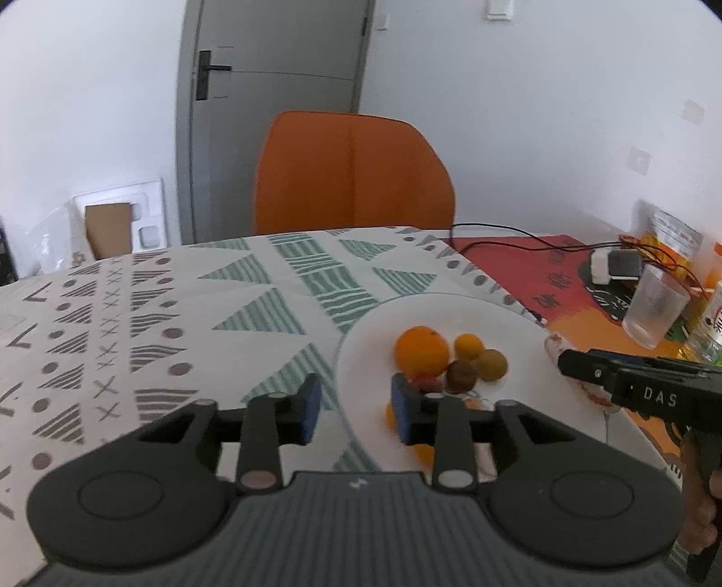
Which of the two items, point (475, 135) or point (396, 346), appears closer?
point (396, 346)

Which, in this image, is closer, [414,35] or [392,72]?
[414,35]

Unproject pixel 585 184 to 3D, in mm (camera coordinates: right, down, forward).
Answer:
(571, -297, 667)

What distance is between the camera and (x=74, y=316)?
0.247 m

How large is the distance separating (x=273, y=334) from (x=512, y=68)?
1.013 m

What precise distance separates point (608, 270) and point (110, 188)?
5.816 ft

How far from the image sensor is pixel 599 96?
54.6cm

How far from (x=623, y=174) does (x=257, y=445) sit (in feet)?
2.883

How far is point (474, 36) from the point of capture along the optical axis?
2.676ft

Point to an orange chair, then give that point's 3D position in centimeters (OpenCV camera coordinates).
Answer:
(352, 176), at (-1.4, -28.2, 72.3)

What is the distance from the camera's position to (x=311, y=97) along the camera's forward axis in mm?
1393

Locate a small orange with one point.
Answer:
[388,416]

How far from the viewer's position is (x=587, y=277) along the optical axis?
0.514 m

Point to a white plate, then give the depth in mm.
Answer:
[370, 334], 250 mm

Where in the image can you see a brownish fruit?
(492, 365)

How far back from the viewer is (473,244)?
53.0cm

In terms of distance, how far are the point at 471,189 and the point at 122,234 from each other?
148.9cm

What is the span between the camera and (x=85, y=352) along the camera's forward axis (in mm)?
216

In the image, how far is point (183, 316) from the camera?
276 millimetres

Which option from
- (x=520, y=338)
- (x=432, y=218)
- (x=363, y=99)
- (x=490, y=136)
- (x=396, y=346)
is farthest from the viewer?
(x=363, y=99)

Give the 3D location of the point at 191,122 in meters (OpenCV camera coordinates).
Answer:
(-0.741, -0.795, 1.202)
